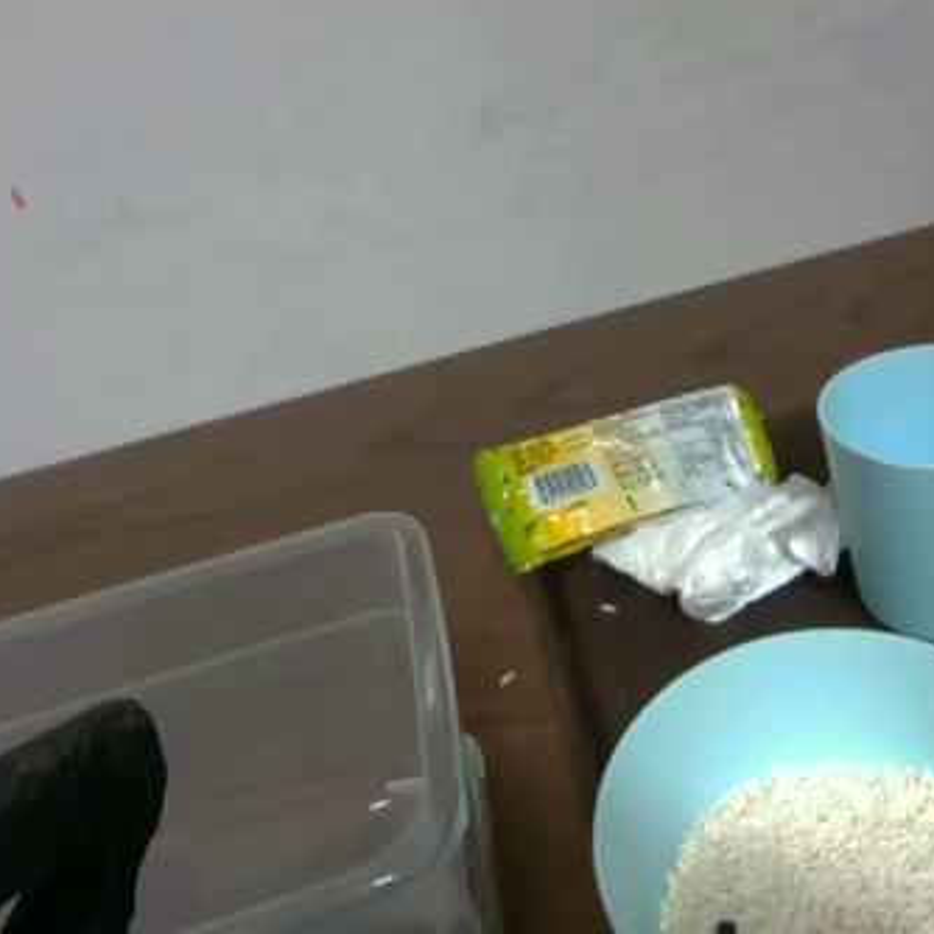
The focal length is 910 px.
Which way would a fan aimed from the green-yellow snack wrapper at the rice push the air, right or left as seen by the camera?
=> right
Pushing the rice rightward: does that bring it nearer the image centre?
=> no
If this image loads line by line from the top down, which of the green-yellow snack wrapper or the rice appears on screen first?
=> the green-yellow snack wrapper
